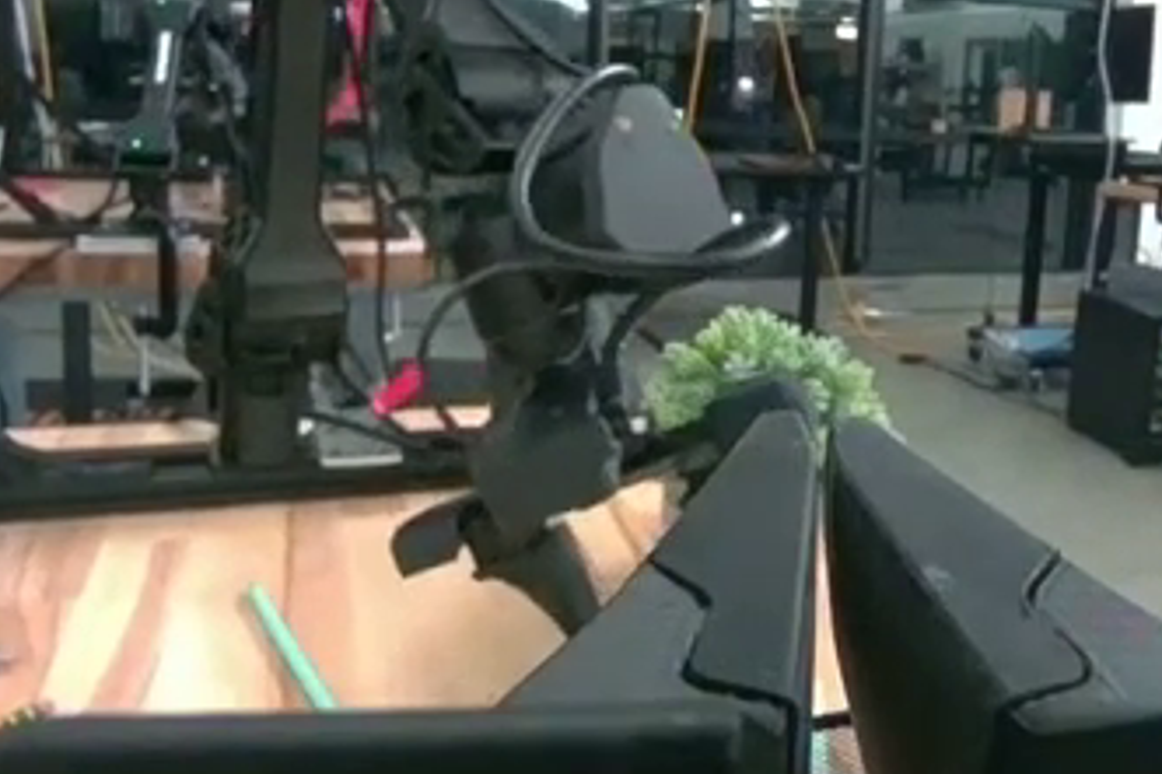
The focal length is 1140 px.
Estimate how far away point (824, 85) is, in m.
5.189
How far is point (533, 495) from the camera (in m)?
0.454
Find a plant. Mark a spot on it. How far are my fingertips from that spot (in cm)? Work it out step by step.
Where the fingertips would meet: pixel (846, 458), depth ~ 10.9 cm
Plant: pixel (750, 344), depth ~ 61.1 cm
Ahead = object depth - fingertip depth = 61.1 - 10.9 = 50.2 cm
Right of the fingertips ~ -0.3 cm
Down from the fingertips ~ 2.5 cm
Straight-line distance = sqrt(ahead**2 + right**2 + down**2) = sqrt(50.2**2 + (-0.3)**2 + 2.5**2) = 50.3 cm
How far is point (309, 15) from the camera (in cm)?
64.7
